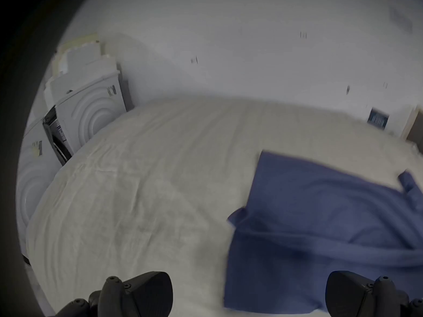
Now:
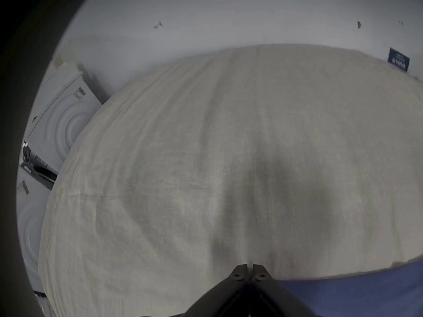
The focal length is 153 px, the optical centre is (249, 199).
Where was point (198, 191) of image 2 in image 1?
[223, 183]
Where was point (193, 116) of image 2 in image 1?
[220, 146]
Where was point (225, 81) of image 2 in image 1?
[240, 128]
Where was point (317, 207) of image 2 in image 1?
[280, 198]
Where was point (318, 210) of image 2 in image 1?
[281, 199]
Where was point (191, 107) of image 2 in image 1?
[219, 140]
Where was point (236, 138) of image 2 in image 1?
[245, 164]
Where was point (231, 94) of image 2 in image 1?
[244, 139]
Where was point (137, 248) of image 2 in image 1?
[178, 206]
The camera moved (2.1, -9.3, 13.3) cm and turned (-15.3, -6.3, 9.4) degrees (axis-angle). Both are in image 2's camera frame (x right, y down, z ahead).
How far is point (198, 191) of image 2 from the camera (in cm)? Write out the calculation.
Match in image 1: (223, 183)
Lens distortion: small
With the camera's turn undone = (223, 183) rotated by (15.3, 6.3, -9.4) degrees = (233, 144)
Shift in y = 144 − 191 = -47 px
Pixels from centre = 144 − 199 = -55 px
Depth = (focal length × move down − pixels from centre × move ahead) ÷ shift = (153 × (-9.3) − (-55) × 13.3) ÷ (-47) = (-1422.9 − (-731.5)) ÷ (-47) = -691.4 ÷ (-47) = 14.7 cm
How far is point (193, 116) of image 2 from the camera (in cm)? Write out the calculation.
Match in image 1: (220, 146)
Lens distortion: too large to triangulate
Depth by eye ≈ 20.0 cm
